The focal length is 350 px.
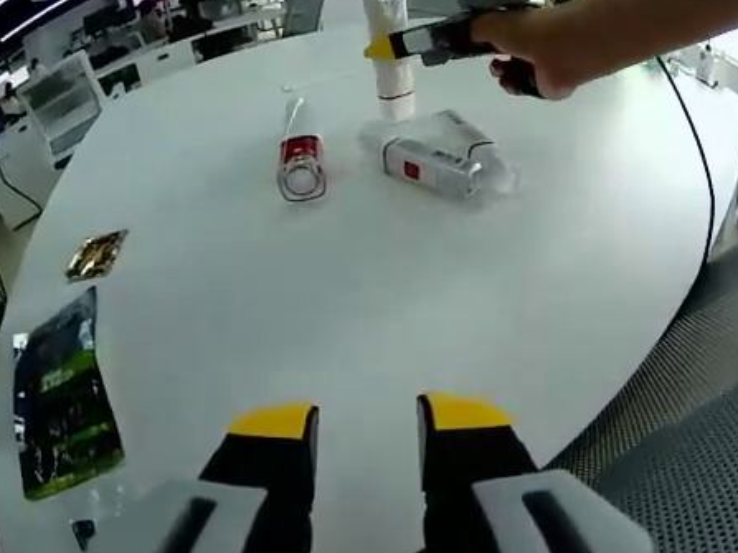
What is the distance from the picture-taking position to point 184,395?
17.6 cm

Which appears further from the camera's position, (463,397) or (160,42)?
(160,42)

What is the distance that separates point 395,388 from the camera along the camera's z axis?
17.6cm

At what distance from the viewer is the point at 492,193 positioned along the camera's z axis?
275 millimetres

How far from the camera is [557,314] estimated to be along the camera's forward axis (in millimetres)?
194

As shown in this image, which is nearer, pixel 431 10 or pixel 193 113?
pixel 193 113

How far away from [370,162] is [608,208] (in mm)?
229

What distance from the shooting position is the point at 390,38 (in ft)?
0.90

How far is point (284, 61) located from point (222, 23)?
2.05 m

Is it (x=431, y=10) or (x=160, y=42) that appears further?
(x=431, y=10)

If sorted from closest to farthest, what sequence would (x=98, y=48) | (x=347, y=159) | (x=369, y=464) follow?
(x=369, y=464) → (x=347, y=159) → (x=98, y=48)

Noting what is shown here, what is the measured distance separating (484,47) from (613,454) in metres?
0.31

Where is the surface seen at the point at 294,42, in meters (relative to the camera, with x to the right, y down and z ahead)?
(-0.217, -0.668, 0.822)

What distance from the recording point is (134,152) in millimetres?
418

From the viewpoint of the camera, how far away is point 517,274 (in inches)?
8.57

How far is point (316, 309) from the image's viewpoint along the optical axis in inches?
8.42

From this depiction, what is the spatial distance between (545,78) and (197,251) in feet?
1.02

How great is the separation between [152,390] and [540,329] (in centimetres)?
23.8

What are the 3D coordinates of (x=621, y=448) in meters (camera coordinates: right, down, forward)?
(0.136, 0.098, 0.135)

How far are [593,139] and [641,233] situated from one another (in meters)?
0.17

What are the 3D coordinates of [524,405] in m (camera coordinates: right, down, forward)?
(0.080, 0.069, 0.161)

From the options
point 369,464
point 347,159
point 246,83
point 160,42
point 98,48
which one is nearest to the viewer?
point 369,464

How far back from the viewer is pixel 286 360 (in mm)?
191
